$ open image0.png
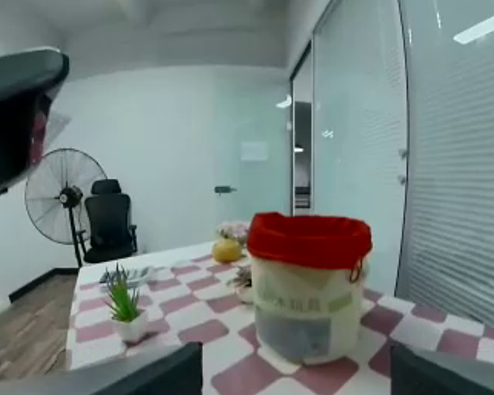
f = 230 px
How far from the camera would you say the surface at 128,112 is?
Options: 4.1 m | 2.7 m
2.7 m
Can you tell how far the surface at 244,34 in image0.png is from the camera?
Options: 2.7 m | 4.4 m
2.7 m
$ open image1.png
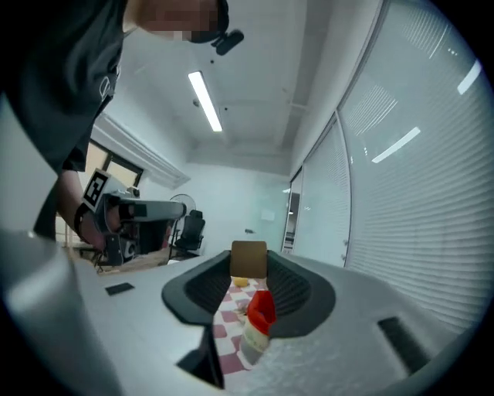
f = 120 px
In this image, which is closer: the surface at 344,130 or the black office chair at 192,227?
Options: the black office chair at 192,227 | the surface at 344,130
the surface at 344,130
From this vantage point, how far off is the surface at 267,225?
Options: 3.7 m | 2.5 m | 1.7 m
2.5 m
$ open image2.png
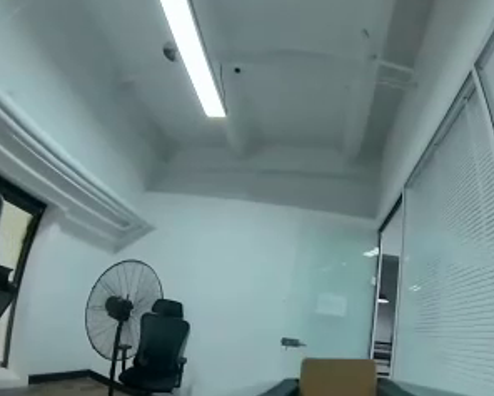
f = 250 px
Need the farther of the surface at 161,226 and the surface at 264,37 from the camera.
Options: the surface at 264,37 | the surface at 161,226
the surface at 161,226
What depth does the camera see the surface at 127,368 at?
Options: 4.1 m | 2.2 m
2.2 m
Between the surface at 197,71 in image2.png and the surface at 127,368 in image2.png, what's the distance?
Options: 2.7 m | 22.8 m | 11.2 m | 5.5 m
2.7 m
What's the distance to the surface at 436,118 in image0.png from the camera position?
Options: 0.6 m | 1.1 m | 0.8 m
0.6 m
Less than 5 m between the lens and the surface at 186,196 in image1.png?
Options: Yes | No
Yes
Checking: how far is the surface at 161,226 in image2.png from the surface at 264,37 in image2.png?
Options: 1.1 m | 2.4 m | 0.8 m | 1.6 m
2.4 m
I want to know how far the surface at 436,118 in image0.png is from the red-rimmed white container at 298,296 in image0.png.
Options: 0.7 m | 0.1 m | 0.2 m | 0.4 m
0.7 m
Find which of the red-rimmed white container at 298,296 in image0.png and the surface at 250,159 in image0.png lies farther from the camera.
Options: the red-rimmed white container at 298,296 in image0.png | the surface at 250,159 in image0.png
the surface at 250,159 in image0.png
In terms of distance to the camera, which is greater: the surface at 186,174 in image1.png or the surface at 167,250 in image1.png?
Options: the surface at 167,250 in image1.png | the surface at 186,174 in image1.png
the surface at 186,174 in image1.png
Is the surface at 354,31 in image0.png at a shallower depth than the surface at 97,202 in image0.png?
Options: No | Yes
Yes
